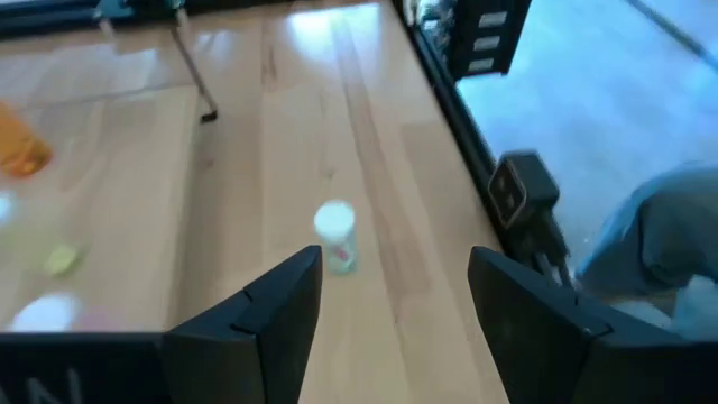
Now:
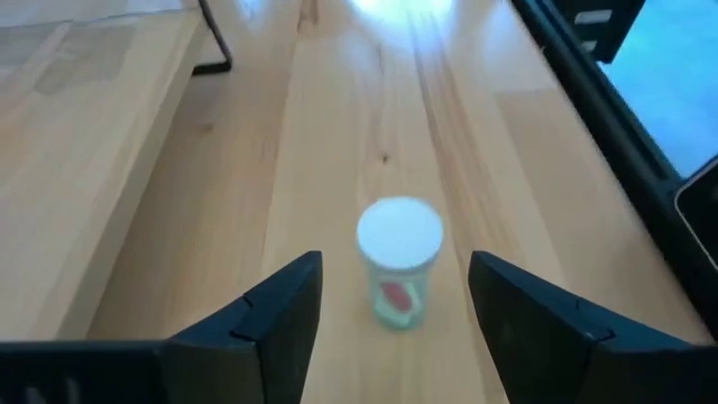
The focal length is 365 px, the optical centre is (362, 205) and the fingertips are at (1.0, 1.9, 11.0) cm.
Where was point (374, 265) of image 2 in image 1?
[325, 237]
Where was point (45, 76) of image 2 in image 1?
[102, 143]
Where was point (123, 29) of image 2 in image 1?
[146, 103]
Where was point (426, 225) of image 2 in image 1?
[354, 214]
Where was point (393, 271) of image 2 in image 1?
[336, 239]
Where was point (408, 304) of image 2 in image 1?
[347, 257]
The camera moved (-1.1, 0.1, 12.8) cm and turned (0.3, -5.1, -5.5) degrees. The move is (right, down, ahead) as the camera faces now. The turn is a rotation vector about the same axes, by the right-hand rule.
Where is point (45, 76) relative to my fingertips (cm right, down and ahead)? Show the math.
Match in image 1: (102, 143)
Lens distortion: small
Corrected for the turn = (102, 143) rotated by (-0.3, 5.1, 5.5) degrees = (155, 127)
Shift in x = 155 - 45 = 110 px
Pixels from centre = 155 - 362 = -207 px
Depth = (focal length * move right - pixels from centre * move ahead) / shift = (365 * (-1.1) - (-207) * 12.8) / 110 = (-401.5 - (-2649.6)) / 110 = 2248.1 / 110 = 20.4 cm
Right of the camera ~ -18.0 cm
Down from the camera ~ -7.3 cm
From the fingertips = (right, down, depth) - fingertips = (-18.0, -7.3, 20.4) - (1.0, 1.9, 11.0) = (-19.0, -9.2, 9.4) cm
Between the fingers? no
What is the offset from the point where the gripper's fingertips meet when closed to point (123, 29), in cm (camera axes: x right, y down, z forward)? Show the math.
Match in image 1: (146, 103)
Lens distortion: small
Corrected for the turn = (146, 103) rotated by (-0.3, 5.1, 5.5) degrees = (198, 92)
Shift in x = 198 - 123 = 75 px
Pixels from centre = 198 - 362 = -164 px
Depth = (focal length * move right - pixels from centre * move ahead) / shift = (365 * (-1.1) - (-164) * 12.8) / 75 = (-401.5 - (-2099.2)) / 75 = 1697.7 / 75 = 22.6 cm
Right of the camera ~ -15.0 cm
Down from the camera ~ -11.1 cm
From the fingertips = (right, down, depth) - fingertips = (-15.0, -11.1, 22.6) - (1.0, 1.9, 11.0) = (-16.0, -13.0, 11.6) cm
Between the fingers? no
